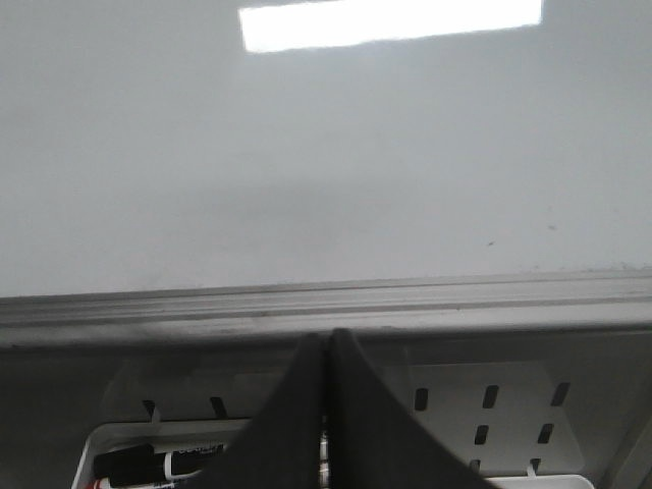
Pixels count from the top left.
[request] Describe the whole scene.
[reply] A smooth, pale surface with a bright reflection fills most of the view and ends in a ridged metallic-looking edge. Below it is a shadowy area with a light tray holding black and white items at the left and a panel with dark slots at the right. A dark, blurry shape rises from the bottom centre.
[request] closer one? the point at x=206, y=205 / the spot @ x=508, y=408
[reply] The point at x=206, y=205.
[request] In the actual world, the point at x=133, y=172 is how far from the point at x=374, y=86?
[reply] ~10.5 cm.
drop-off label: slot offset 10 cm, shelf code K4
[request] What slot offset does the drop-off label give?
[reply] The label gives a slot offset of 10 cm.
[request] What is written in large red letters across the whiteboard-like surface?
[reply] Nothing is written there; the pale surface has only a few small dark specks.
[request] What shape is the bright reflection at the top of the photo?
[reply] A long, slanted four-sided strip
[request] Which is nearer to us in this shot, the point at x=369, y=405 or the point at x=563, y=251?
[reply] The point at x=369, y=405.
